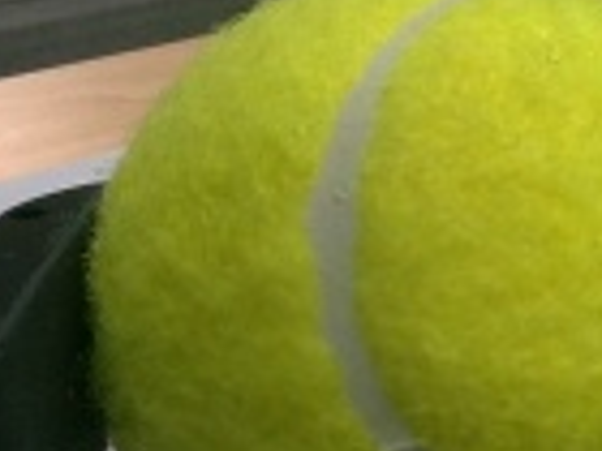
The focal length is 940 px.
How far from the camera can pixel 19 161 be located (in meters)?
0.43

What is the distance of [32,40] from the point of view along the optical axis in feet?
5.87

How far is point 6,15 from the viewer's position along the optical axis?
6.055ft

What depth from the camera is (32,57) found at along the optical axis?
1.74 m

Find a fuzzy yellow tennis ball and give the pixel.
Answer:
[449,302]
